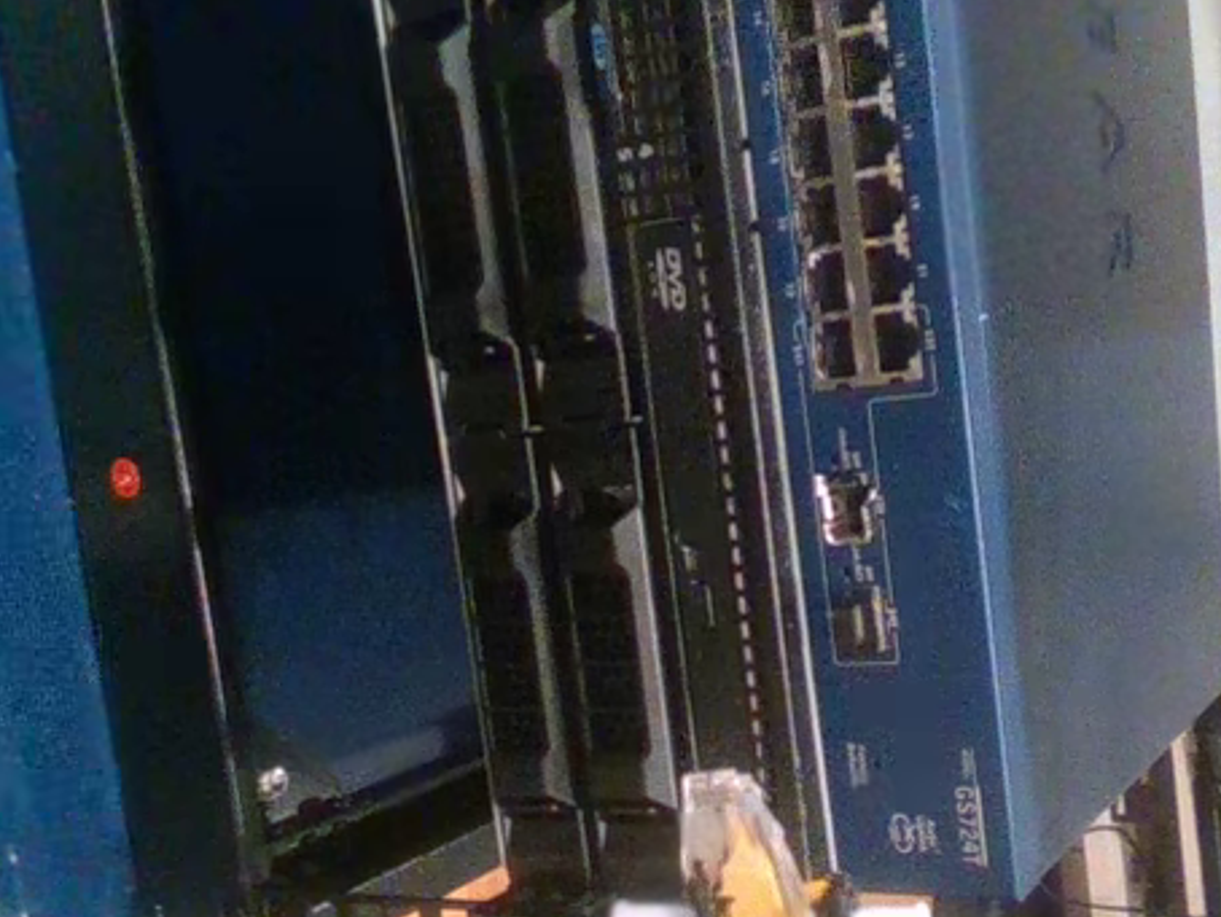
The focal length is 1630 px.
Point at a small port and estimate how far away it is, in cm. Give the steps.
Pixel: (848, 496)
Opposite edges: (847, 471), (847, 544)
Size in the image = 544 - 471 = 73 px
Real size ≈ 1.6 cm
Distance = focal length × real size / size in the image = 1630 × 1.6 / 73 = 35.7 cm
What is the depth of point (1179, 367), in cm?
49.0
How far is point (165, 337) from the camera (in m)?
0.443
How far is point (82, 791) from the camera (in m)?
0.463
